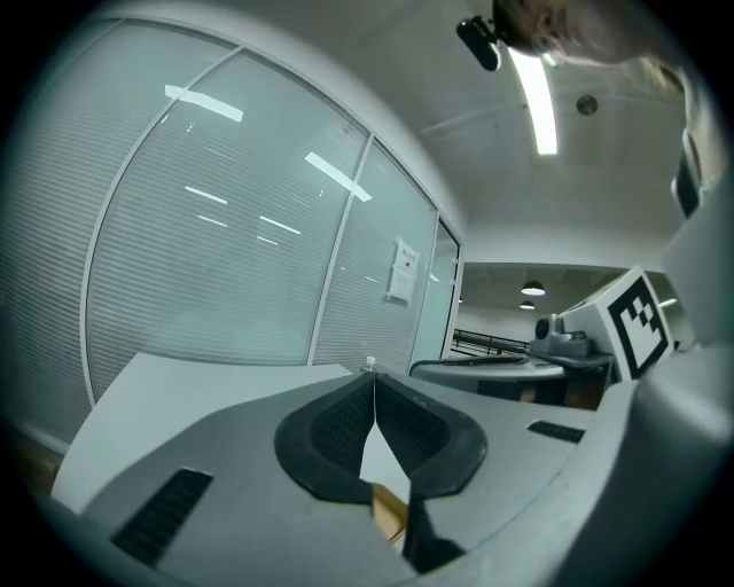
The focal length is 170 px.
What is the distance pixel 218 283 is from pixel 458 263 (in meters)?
2.734

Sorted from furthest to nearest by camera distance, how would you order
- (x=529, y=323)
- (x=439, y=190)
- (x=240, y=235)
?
1. (x=529, y=323)
2. (x=439, y=190)
3. (x=240, y=235)

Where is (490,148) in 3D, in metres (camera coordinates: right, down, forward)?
(1.496, -1.778, 1.514)

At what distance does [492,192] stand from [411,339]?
9.011 feet

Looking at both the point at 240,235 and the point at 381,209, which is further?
the point at 381,209

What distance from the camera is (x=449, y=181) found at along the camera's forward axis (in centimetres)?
199.0

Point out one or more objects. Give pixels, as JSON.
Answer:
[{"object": "tan block", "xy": [390, 513]}]

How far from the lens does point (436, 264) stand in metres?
1.952

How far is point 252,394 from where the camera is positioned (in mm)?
478

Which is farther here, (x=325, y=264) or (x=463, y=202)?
(x=463, y=202)

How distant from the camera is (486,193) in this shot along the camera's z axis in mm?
2339

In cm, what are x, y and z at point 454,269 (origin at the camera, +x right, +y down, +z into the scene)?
(127.5, -32.0, 243.6)

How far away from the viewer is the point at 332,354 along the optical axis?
1001 mm

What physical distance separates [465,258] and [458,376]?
9.226 feet

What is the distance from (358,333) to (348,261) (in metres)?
0.474

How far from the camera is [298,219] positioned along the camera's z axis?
0.793m

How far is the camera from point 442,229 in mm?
2015

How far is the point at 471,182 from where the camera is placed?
7.398 feet
